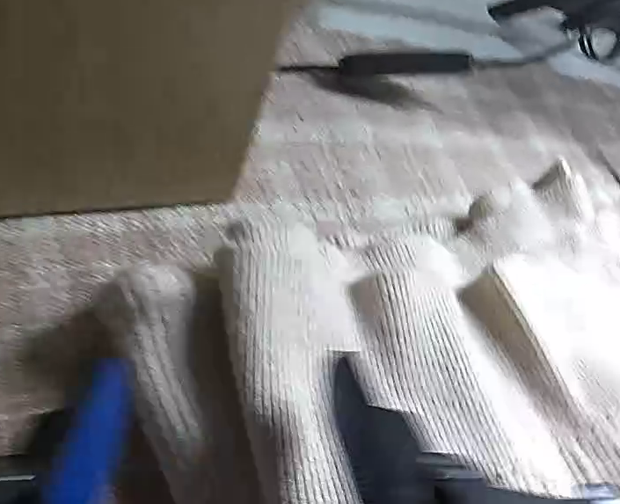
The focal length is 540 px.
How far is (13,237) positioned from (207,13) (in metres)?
0.09

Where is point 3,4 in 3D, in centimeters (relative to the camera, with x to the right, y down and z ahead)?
(-7.4, -6.1, 10.8)

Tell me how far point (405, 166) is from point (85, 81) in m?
0.15

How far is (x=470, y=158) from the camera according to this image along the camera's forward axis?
266mm

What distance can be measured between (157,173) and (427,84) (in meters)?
0.17

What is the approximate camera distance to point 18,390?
134 mm

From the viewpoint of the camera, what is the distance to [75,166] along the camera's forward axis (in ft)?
0.51

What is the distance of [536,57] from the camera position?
14.33 inches

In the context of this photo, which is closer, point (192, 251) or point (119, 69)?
point (119, 69)

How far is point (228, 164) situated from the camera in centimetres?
17.8

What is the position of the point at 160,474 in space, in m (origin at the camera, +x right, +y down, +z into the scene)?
(-0.040, 0.063, 0.140)

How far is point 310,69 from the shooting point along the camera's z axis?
24.6cm

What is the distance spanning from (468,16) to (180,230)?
10.47 inches

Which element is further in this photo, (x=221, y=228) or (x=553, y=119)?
(x=553, y=119)

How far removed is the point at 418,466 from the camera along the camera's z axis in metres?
0.08

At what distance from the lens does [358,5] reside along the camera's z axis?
0.956 ft

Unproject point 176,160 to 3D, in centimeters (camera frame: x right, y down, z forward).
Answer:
(-4.2, -2.9, 16.8)

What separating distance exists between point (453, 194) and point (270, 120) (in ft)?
0.30

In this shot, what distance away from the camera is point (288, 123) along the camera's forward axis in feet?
0.73

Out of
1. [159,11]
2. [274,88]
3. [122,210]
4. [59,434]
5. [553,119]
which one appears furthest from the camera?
[553,119]

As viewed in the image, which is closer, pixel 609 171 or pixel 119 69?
pixel 119 69

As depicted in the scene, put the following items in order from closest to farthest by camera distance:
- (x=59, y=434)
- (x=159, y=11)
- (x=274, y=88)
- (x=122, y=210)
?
1. (x=59, y=434)
2. (x=159, y=11)
3. (x=122, y=210)
4. (x=274, y=88)

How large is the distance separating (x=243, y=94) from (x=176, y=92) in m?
0.02
